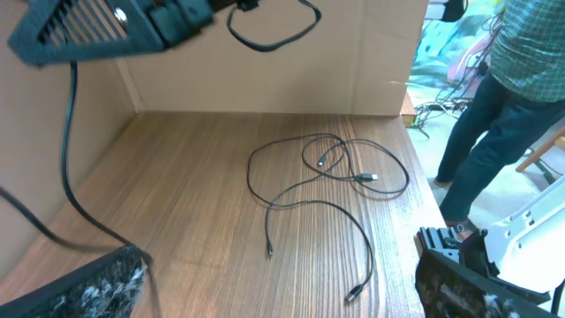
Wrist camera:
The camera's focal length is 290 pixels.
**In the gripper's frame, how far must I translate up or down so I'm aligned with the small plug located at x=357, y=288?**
down 31.3 centimetres

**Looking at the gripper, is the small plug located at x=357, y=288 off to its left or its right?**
right

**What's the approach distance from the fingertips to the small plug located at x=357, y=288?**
24.8 centimetres

